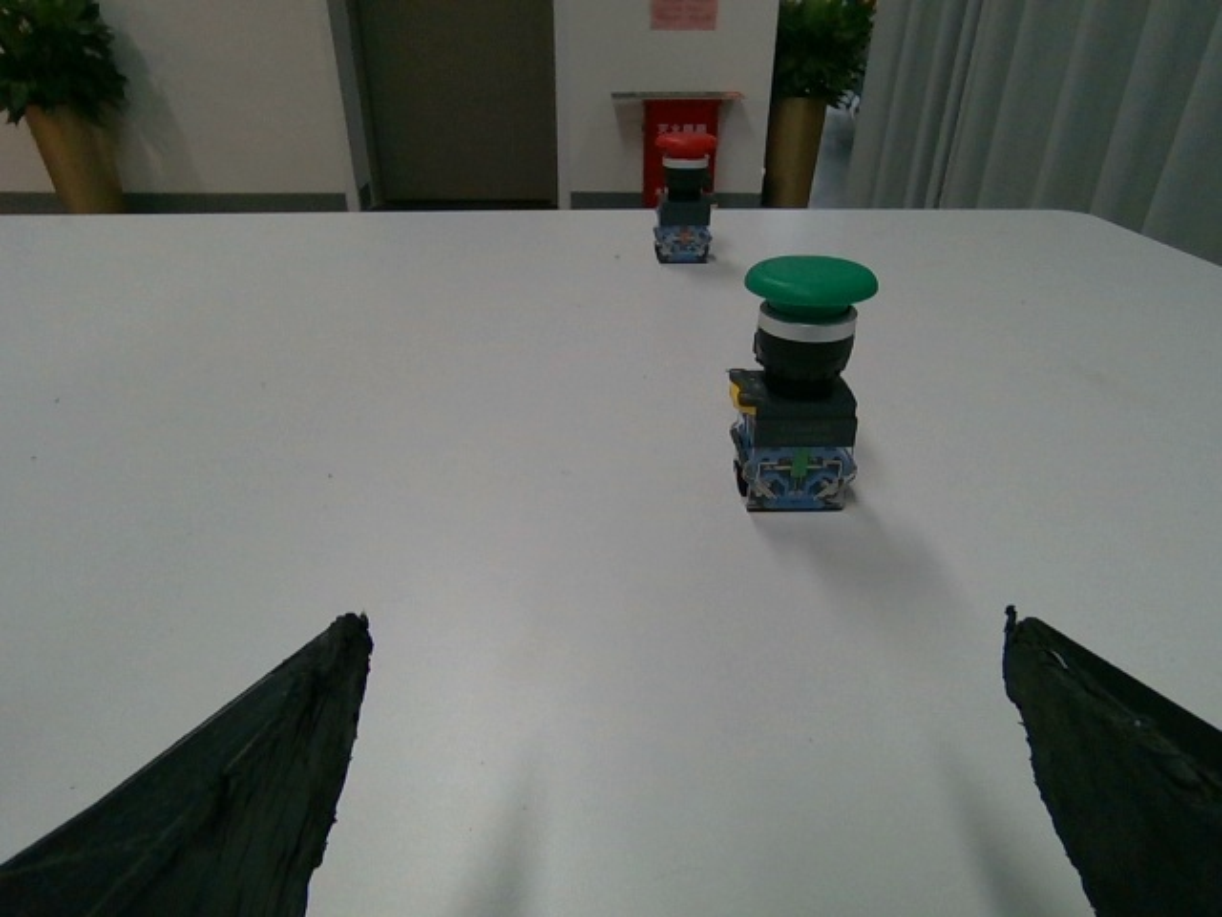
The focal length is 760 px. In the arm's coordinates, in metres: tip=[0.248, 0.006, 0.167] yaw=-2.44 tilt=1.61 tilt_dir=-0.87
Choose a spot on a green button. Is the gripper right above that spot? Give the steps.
Green button: at (808, 287)
Where the gripper would land: below the image
Offset right in the image ≈ 0.047 m
Offset up in the image ≈ 0.133 m
Image right, in the arm's axes = (cos(yaw), sin(yaw)) = (cos(-2.44), sin(-2.44)) = (-0.764, -0.645)
Image up, in the arm's axes = (-sin(yaw), cos(yaw)) = (0.645, -0.764)
Move = offset right × image right + offset up × image up = 0.047 × (-0.764, -0.645) + 0.133 × (0.645, -0.764) = (0.050, -0.132) m
New position = tip + move = (0.248, 0.006) + (0.050, -0.132) = (0.298, -0.126) m
Length of the move = √(0.050² + (-0.132)²) = 0.141 m
Lined up (within 0.02 m)? 0.141 ≥ 0.02, so no
